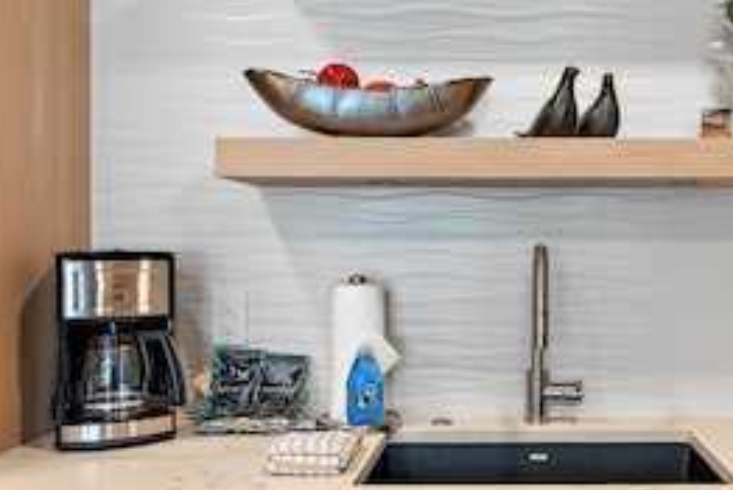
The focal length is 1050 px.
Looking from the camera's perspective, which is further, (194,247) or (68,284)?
(194,247)

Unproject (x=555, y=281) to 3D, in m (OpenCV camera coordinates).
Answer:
(0.39, 0.08, 2.13)

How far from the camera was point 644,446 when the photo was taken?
77.8 inches

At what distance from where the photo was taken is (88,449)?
194cm

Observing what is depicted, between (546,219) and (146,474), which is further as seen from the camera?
(546,219)

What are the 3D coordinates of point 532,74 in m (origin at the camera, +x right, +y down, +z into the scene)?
(0.34, -0.35, 2.13)

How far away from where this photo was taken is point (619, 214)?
2.12 meters

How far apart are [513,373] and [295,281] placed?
19.4 inches

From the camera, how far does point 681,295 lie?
6.89 ft

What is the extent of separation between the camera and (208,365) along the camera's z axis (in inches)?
87.6

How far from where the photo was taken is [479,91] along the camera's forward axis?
192 centimetres

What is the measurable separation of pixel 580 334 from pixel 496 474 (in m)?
0.34

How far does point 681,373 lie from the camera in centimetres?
210

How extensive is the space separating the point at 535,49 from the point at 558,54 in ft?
0.16

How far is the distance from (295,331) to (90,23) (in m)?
0.76

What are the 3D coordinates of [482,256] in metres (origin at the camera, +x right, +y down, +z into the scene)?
(0.24, 0.02, 2.16)

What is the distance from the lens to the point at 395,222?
2.18 m

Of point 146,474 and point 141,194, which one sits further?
point 141,194

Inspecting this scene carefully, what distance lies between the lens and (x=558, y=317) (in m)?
2.13

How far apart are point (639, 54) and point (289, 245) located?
2.70 feet

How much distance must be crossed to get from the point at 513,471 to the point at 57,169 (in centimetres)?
106
